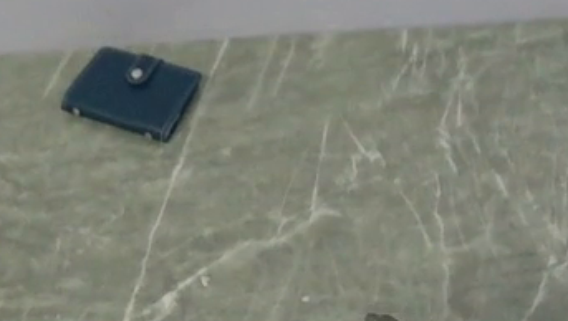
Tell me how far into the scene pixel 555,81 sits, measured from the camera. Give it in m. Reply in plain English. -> That's 0.652 m.
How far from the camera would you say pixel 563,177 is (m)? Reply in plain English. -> Depth: 0.594 m.
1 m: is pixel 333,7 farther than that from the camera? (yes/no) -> no
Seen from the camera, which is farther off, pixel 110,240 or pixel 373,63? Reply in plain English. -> Pixel 373,63 lies farther out.
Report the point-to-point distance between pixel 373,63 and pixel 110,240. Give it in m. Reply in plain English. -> The distance is about 0.283 m.
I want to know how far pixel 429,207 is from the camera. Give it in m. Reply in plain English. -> It's about 0.579 m away.
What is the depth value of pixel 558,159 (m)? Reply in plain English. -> Roughly 0.606 m.
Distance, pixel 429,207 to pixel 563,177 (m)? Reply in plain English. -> About 0.106 m apart.
